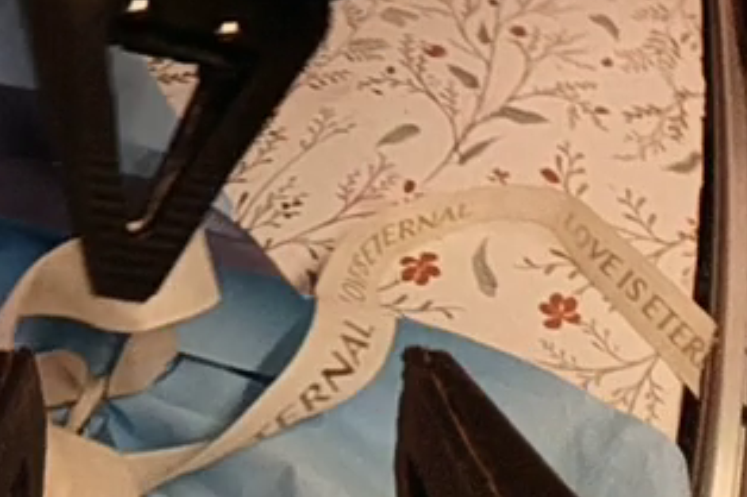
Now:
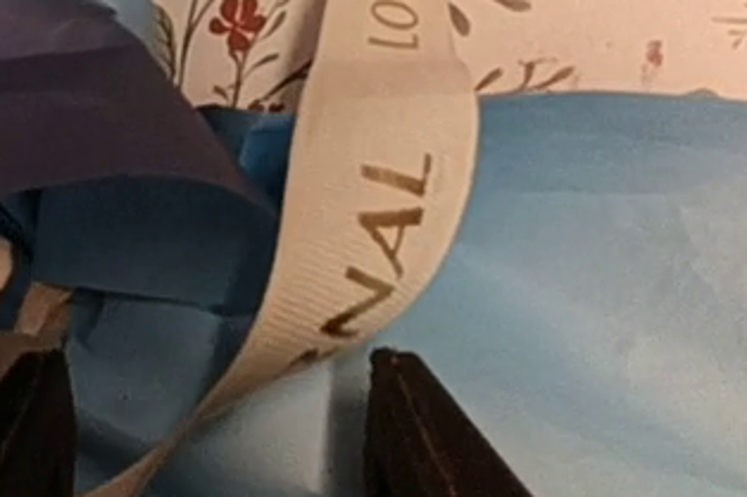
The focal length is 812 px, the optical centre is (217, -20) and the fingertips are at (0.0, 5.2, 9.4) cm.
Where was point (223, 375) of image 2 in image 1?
[247, 410]
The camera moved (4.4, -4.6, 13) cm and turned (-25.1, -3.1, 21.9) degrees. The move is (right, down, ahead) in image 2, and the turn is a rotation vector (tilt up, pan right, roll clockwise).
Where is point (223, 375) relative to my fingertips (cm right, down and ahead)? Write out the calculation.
In image 1: (247, 410)
Lens distortion: too large to triangulate
Depth ≈ 9.9 cm
Right of the camera ≈ 0.1 cm
Down from the camera ≈ 5.3 cm
From the fingertips = (right, down, depth) - fingertips = (0.1, 5.3, 9.9) - (0.0, 5.2, 9.4) = (0.1, 0.1, 0.5) cm
Between the fingers? yes
